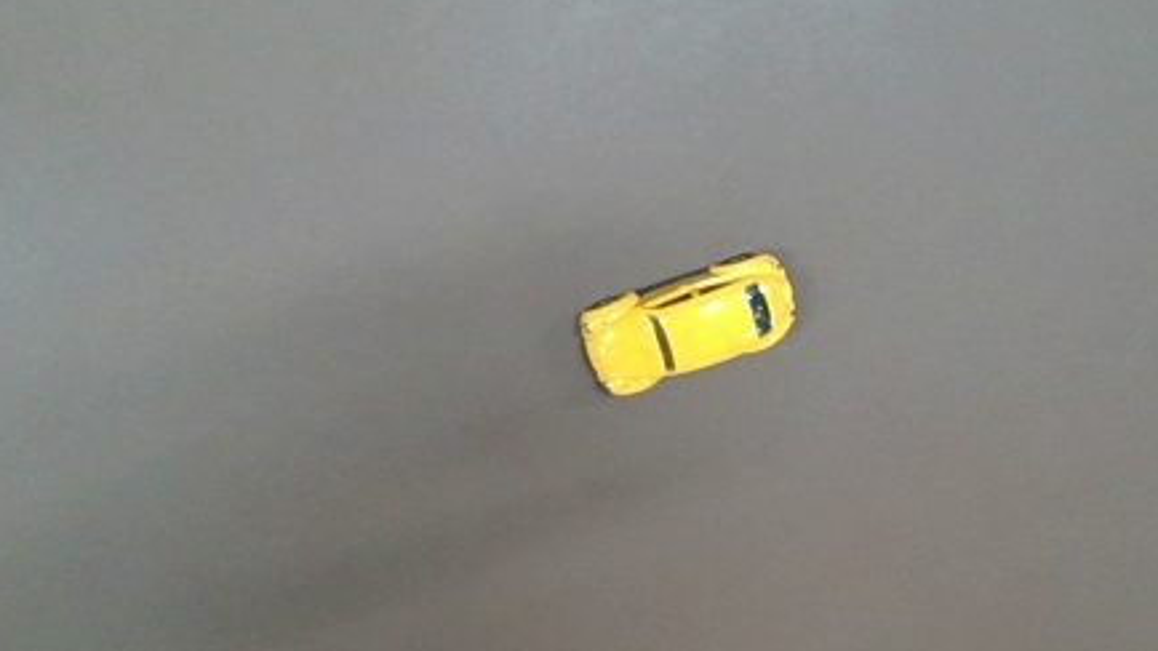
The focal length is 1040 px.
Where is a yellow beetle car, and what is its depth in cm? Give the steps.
Location: (729, 308)
Edge pixels: (587, 357), (792, 289)
Apparent size = sqrt((792 - 587)**2 + (357 - 289)**2) = 216 px
Actual size ~ 10.6 cm
Depth = focal length * actual size / apparent size = 1040 * 10.6 / 216 = 51.0 cm
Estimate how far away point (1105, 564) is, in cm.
58.8
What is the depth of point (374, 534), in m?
0.55
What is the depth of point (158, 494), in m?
0.54
